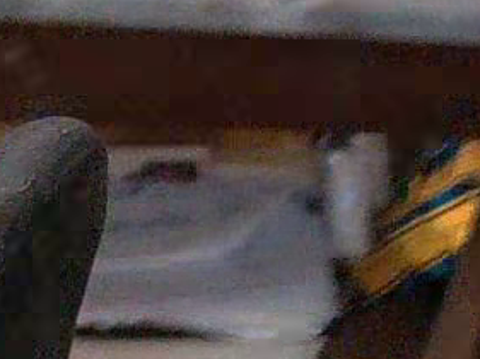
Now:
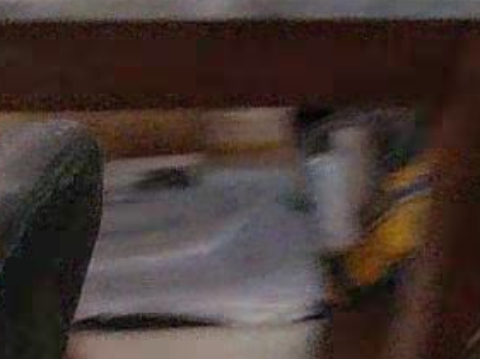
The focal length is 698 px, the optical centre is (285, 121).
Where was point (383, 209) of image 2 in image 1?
[403, 217]
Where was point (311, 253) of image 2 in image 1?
[321, 262]
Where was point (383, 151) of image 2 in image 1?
[407, 152]
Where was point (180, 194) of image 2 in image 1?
[183, 186]
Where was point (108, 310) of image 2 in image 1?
[104, 317]
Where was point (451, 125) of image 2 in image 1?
out of view
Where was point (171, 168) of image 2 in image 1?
[176, 159]
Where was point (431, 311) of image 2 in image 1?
out of view
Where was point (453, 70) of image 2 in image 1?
out of view
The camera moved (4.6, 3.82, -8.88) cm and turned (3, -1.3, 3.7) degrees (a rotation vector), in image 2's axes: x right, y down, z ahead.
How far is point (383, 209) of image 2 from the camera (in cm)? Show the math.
Same point in image 1: (403, 217)
Lens distortion: small
With the camera's turn undone = (403, 217) rotated by (-3, 1.3, -3.7) degrees = (428, 247)
Parallax in x = 428 - 383 = 45 px
Pixels from centre = 428 - 285 = 143 px
Depth = (focal length · move right - pixels from centre · move ahead) / parallax = (698 · 4.6 - 143 · (-8.88)) / 45 = (3210.8 - (-1269.84)) / 45 = 4480.64 / 45 = 99.6 cm
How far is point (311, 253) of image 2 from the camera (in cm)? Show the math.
Same point in image 1: (321, 262)
Lens distortion: small
With the camera's turn undone = (321, 262) rotated by (-3, 1.3, -3.7) degrees = (348, 298)
Parallax in y = 298 - 253 = 45 px
Pixels from centre = 298 - 121 = 177 px
Depth = (focal length · move down - pixels from centre · move ahead) / parallax = (698 · 3.82 - 177 · (-8.88)) / 45 = (2666.36 - (-1571.76)) / 45 = 4238.12 / 45 = 94.2 cm
